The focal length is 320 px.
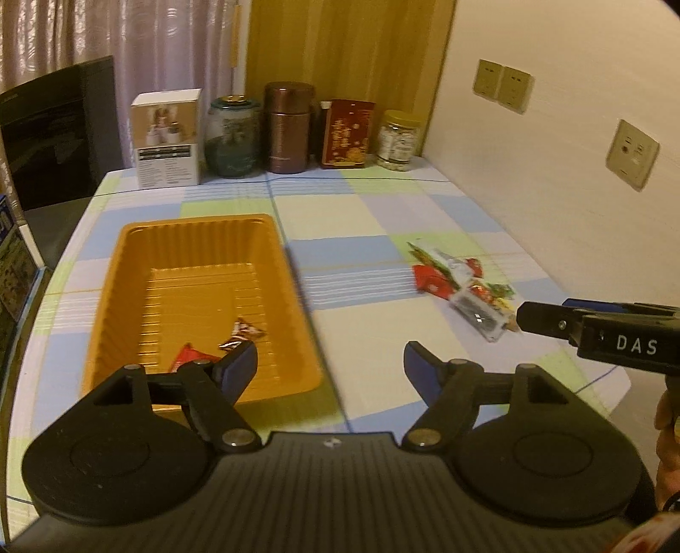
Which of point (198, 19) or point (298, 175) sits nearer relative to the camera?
point (298, 175)

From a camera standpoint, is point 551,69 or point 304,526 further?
point 551,69

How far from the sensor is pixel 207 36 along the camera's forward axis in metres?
1.079

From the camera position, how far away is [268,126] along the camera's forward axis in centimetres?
62.0

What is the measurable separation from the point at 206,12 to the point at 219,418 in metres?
1.590

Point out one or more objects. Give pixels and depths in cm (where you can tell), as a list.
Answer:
- shiny twisted candy (242, 334)
- orange tray (293, 297): 32.0 cm
- red candy (186, 355)
- counter (365, 332): 37.7 cm
- white box (166, 138): 51.1 cm

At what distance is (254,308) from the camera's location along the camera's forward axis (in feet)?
1.259

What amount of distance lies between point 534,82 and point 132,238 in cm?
75.4

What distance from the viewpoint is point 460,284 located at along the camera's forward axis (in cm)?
44.1

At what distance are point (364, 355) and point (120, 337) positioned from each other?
269 mm

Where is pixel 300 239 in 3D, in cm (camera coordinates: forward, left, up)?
(50.4, 4.8, 4.7)

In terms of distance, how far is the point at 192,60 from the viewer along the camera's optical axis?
3.613 ft

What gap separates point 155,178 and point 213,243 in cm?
28.2

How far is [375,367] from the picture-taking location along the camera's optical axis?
1.114ft

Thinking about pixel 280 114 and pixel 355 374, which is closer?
pixel 355 374

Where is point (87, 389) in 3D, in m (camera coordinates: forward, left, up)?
(0.193, 0.204, -0.101)

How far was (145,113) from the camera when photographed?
463 mm

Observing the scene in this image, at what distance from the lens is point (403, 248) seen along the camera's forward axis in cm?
51.8
